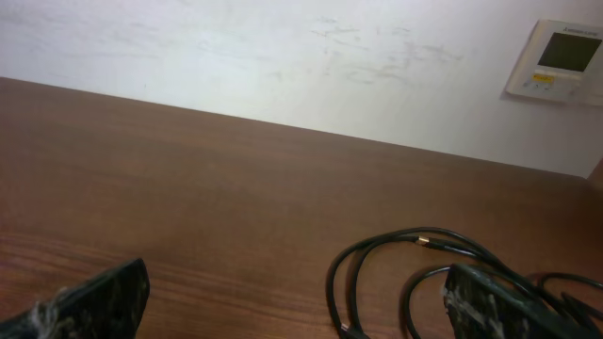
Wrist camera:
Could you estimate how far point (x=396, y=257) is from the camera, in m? 0.349 meters.
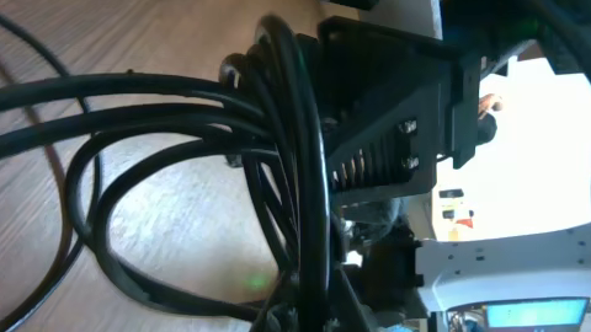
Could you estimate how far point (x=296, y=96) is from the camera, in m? 0.093 meters.
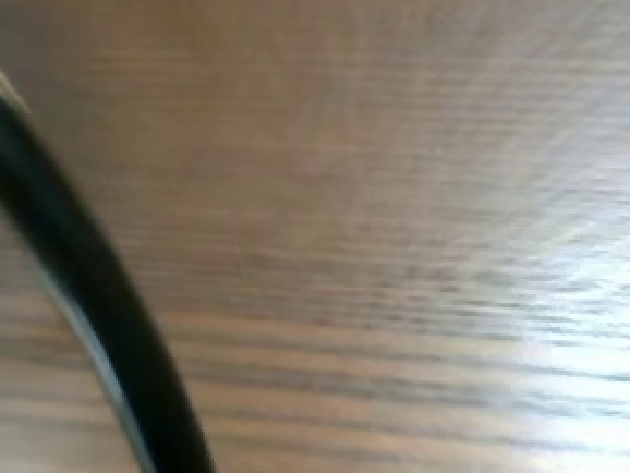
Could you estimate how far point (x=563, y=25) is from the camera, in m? 0.089 meters.
